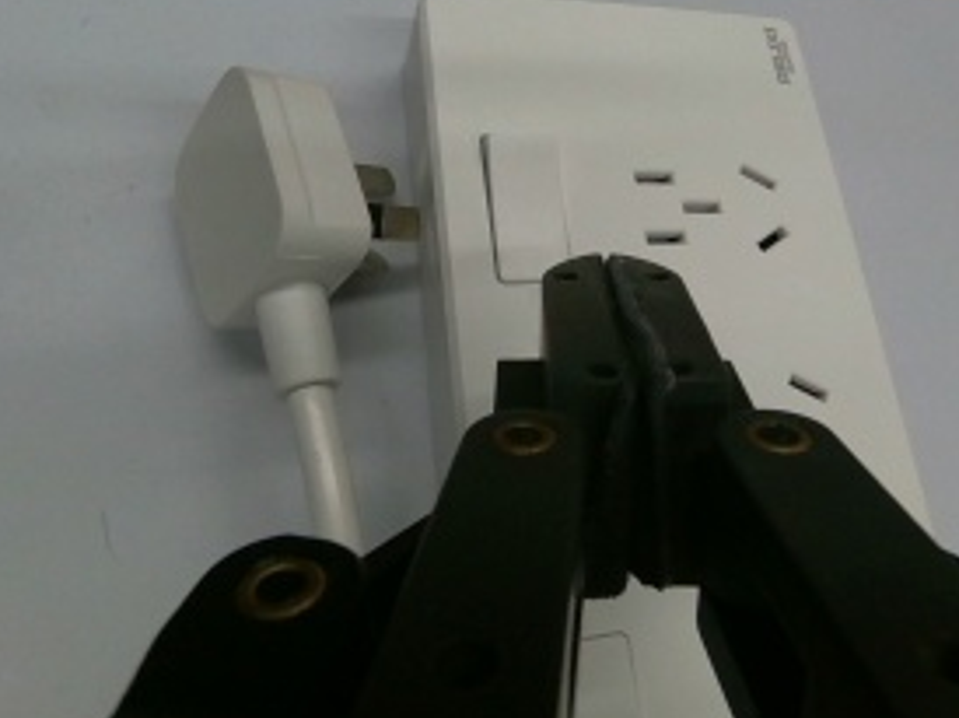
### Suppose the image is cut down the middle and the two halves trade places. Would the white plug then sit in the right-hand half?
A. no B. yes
B

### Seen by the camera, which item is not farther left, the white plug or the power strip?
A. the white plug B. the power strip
B

